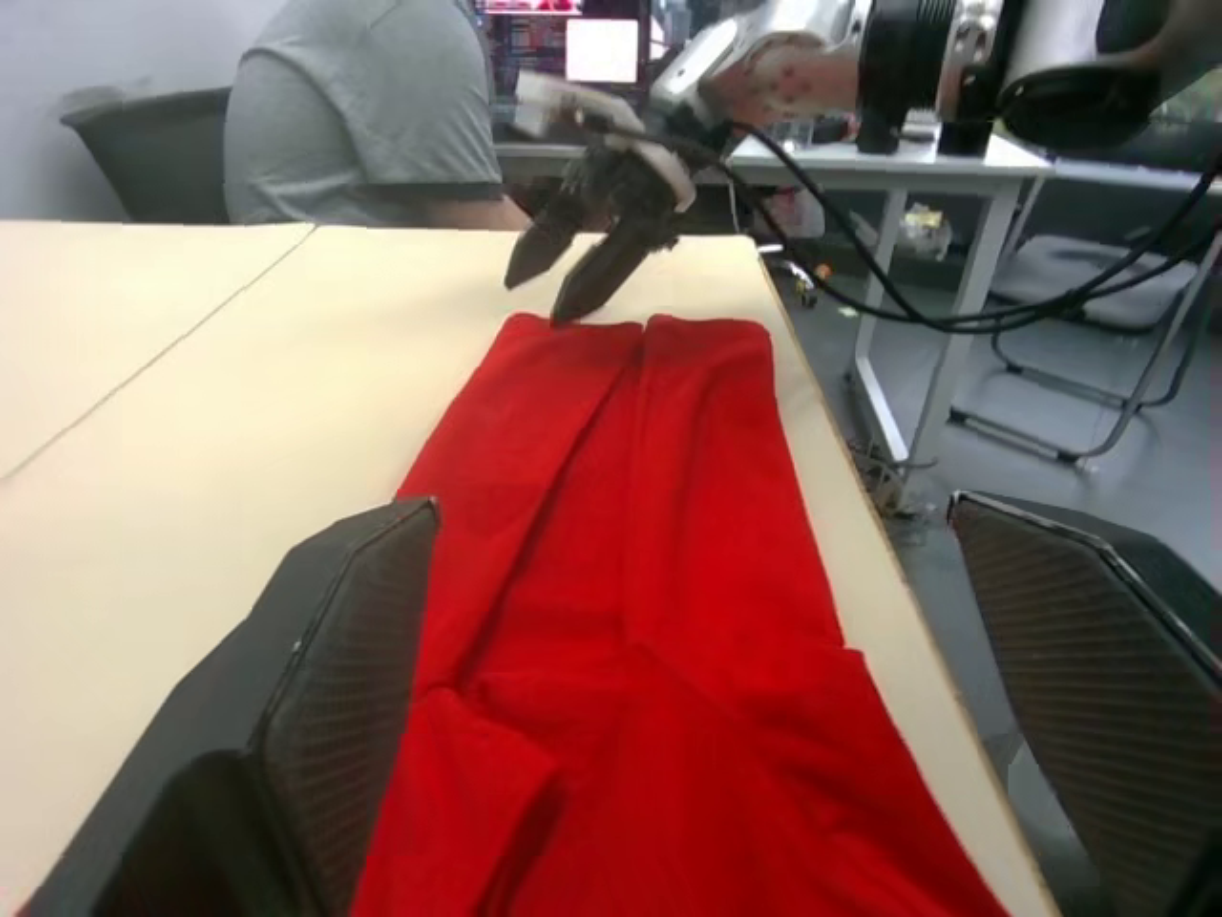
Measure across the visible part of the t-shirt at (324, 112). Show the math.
Physical size ~ 30.4 cm
Edge pixels: (228, 112), (489, 112)
Apparent size = 489 - 228 = 261 px
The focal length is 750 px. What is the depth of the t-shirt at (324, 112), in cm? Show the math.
Distance = focal length * physical size / apparent size = 750 * 30.4 / 261 = 87.4 cm
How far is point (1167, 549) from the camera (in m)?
0.073
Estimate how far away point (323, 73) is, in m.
0.856
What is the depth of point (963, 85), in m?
0.339
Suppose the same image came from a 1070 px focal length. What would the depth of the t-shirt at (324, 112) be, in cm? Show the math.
Distance = focal length * physical size / apparent size = 1070 * 30.4 / 261 = 124.6 cm
